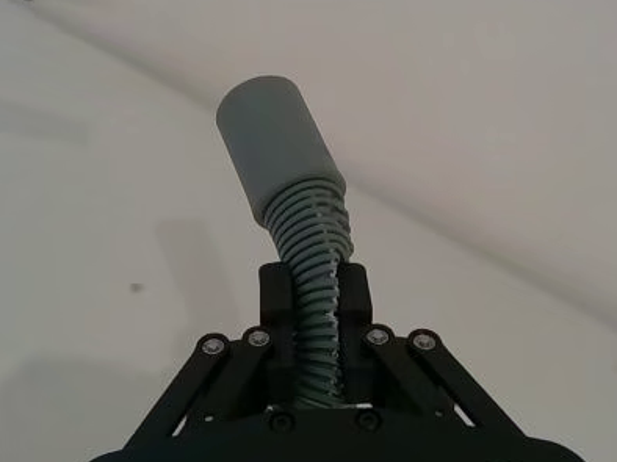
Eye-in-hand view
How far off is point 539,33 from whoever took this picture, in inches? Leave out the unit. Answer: 13.5
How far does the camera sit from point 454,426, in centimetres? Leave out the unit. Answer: 11.6
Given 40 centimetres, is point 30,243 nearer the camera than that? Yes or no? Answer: Yes.
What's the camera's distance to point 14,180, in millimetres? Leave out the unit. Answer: 287
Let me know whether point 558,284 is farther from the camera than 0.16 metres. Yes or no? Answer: Yes.
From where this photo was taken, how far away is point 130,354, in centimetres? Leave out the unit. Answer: 24.6
